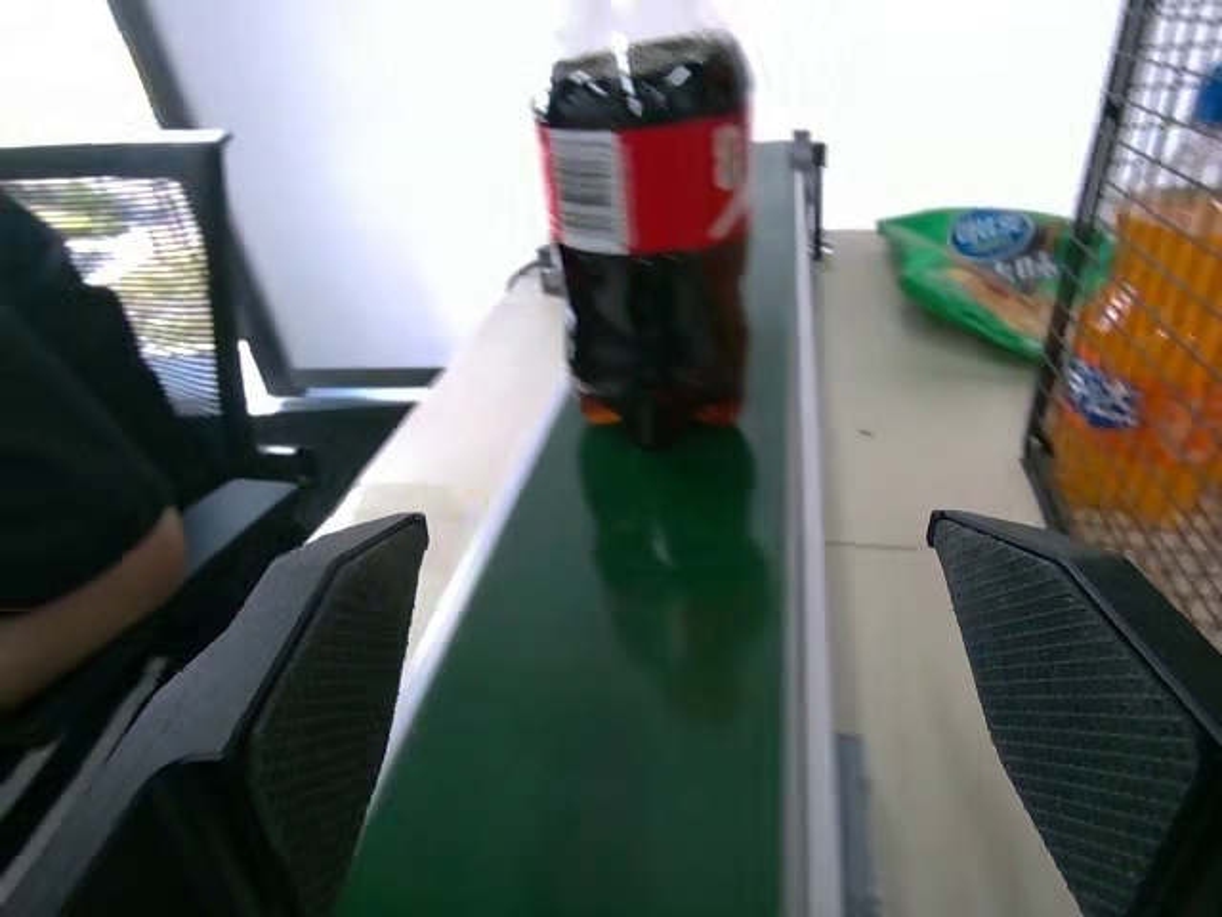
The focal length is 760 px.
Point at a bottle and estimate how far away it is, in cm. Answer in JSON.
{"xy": [642, 119], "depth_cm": 19.9}
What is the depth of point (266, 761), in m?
0.059
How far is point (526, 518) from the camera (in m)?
0.218
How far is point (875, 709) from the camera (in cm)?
23.9
